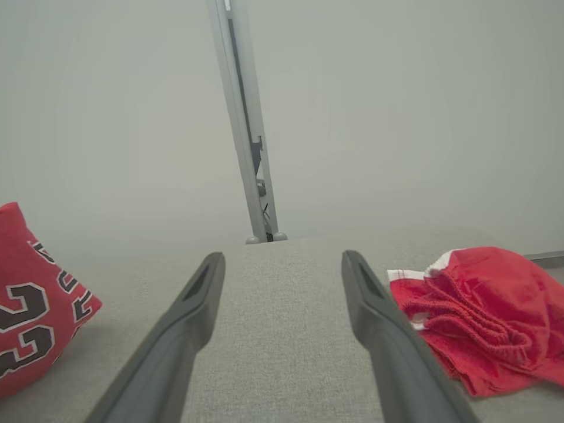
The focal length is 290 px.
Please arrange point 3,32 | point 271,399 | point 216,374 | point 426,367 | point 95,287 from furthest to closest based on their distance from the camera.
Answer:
point 3,32, point 95,287, point 216,374, point 271,399, point 426,367

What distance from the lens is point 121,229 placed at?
76.5 centimetres

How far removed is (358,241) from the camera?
458mm

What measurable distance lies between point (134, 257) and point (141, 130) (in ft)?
1.127

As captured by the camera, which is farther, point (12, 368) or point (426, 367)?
point (12, 368)

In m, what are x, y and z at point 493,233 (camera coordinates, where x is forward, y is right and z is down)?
(0.804, 0.591, 0.062)

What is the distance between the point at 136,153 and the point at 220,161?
197 mm

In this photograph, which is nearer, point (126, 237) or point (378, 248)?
point (378, 248)

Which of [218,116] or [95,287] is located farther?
[218,116]

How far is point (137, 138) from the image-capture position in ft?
2.245

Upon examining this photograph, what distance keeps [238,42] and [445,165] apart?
560 millimetres

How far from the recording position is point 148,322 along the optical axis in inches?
12.53

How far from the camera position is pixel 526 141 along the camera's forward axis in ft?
2.329

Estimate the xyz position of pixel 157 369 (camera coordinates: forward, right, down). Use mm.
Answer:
(59, -27, 34)

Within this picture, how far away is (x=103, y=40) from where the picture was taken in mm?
610

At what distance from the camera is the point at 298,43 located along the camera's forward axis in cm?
62.9

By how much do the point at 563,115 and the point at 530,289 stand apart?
686 mm

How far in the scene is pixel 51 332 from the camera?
249mm

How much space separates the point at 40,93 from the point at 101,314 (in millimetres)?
576

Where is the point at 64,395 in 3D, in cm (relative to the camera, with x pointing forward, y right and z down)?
(23.9, -19.6, 16.5)

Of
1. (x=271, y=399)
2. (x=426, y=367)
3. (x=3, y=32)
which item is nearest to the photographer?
(x=426, y=367)

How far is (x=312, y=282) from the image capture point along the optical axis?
0.357 m

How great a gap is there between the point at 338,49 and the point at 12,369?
0.716m
